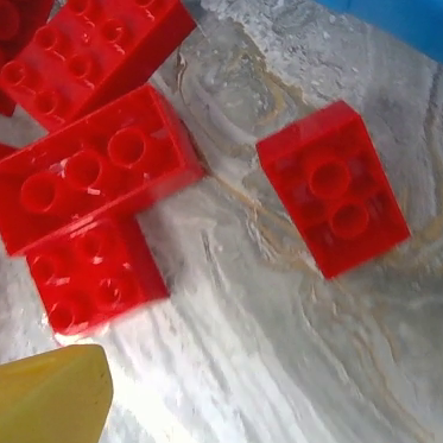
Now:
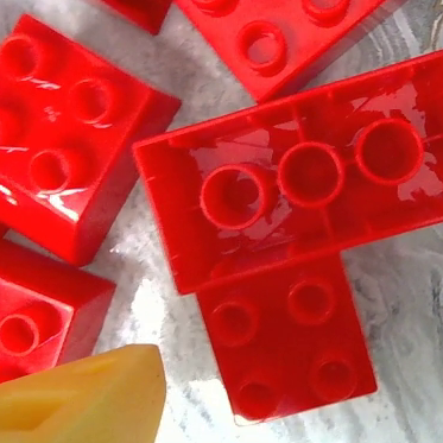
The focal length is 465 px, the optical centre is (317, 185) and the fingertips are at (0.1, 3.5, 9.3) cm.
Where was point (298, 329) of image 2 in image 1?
[89, 269]
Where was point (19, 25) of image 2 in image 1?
out of view
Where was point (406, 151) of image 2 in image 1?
[138, 145]
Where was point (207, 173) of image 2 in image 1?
[23, 182]
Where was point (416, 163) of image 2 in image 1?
[143, 150]
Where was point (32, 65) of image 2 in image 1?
out of view
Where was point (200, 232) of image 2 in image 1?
[23, 218]
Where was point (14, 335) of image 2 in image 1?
out of view
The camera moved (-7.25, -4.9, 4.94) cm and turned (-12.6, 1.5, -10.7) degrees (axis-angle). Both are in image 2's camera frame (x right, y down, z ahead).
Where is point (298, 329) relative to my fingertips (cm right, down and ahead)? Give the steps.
Match in image 1: (89, 269)
Lens distortion: small
Without the rotation = (89, 269) rotated by (12.6, -1.5, 10.7) degrees = (73, 122)
Shift in x = 73 - 298 = -225 px
Pixels from centre = 73 - 317 = -244 px
Depth = (focal length · move right - pixels from centre · move ahead) / shift = (465 · (-7.25) - (-244) · 4.94) / (-225) = (-3371.25 - (-1205.36)) / (-225) = -2165.89 / (-225) = 9.6 cm
Right of the camera = (x - centre x) · depth / focal length = (298 - 317) · 9.6 / 465 = -0.4 cm
Down from the camera = (y - centre y) · depth / focal length = (329 - 185) · 9.6 / 465 = 3.0 cm
Offset = (right, down, depth) - fingertips = (-0.4, 3.0, 9.6) - (0.1, 3.5, 9.3) = (-0.5, -0.5, 0.3) cm
Is that point where the fingertips would close? yes
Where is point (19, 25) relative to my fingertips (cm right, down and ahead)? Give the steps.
Match in image 1: out of view, so can't triangulate
Depth ≈ 9.5 cm
Right of the camera = (x - centre x) · depth / focal length = (19 - 317) · 9.5 / 465 = -6.1 cm
Down from the camera = (y - centre y) · depth / focal length = (25 - 185) · 9.5 / 465 = -3.3 cm
Offset = (right, down, depth) - fingertips = (-6.1, -3.3, 9.5) - (0.1, 3.5, 9.3) = (-6.2, -6.8, 0.2) cm
Is that point where the fingertips would close? no
